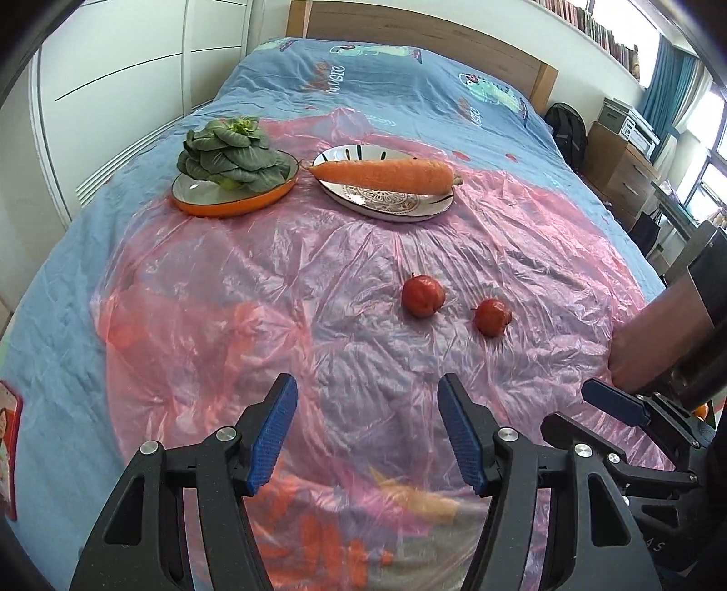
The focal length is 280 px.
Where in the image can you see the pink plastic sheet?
(317, 282)

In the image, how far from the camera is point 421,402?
0.183 meters

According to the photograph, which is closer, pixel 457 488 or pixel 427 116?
pixel 457 488

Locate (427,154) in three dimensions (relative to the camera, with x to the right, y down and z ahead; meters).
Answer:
(0.105, -0.254, 0.409)

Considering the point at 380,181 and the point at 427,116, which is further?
the point at 427,116

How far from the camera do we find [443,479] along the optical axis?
0.152 meters

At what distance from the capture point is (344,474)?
14.5 centimetres

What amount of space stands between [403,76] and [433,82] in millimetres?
112

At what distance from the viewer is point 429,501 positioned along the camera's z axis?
142 millimetres

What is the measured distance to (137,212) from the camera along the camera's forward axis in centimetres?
23.3

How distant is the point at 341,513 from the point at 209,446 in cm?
10.6

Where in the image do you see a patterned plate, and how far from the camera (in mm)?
(400, 204), 320 mm

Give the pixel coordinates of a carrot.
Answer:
[386,175]

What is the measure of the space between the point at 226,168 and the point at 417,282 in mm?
238

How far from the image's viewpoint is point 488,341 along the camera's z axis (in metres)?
0.223

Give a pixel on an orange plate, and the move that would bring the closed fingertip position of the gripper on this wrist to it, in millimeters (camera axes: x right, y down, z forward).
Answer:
(226, 204), offset (-145, -142, 124)

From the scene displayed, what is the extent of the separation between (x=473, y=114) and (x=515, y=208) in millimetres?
706

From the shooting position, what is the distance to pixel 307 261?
9.30 inches

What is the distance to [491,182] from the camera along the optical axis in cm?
42.0

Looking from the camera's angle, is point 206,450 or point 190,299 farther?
point 190,299

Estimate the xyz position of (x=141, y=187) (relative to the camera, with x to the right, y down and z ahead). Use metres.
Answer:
(-0.325, -0.175, 0.281)
